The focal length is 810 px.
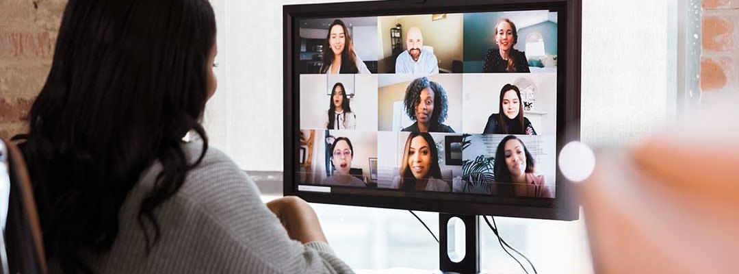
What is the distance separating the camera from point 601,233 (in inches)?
23.1

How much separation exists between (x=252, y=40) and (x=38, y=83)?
20.4 inches

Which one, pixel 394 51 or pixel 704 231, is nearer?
pixel 704 231

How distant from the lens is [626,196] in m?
0.53

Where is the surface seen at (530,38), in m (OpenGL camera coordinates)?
(0.29, 0.18, -1.46)

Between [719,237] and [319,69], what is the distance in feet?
4.26

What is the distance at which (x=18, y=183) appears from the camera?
2.27 feet

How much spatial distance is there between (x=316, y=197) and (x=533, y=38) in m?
0.55

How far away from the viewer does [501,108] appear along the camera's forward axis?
58.5 inches

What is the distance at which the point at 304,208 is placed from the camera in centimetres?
135

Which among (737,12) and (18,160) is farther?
(737,12)

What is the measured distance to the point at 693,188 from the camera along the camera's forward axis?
0.42m

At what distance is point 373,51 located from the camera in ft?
5.23

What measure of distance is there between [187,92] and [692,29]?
1.17m

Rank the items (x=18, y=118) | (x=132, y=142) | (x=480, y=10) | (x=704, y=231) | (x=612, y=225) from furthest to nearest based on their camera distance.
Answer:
1. (x=18, y=118)
2. (x=480, y=10)
3. (x=132, y=142)
4. (x=612, y=225)
5. (x=704, y=231)

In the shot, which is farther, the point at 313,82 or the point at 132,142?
the point at 313,82

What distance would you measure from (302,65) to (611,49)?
0.69 meters

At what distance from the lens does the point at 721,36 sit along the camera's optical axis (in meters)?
1.62

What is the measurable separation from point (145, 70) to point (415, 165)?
0.72 metres

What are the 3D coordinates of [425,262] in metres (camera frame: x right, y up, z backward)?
(0.14, -0.31, -2.04)

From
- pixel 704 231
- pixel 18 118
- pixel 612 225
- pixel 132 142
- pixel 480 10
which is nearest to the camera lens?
pixel 704 231

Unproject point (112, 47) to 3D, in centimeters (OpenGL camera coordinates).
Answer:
(-30, 10, -95)

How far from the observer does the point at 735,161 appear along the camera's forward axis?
39cm
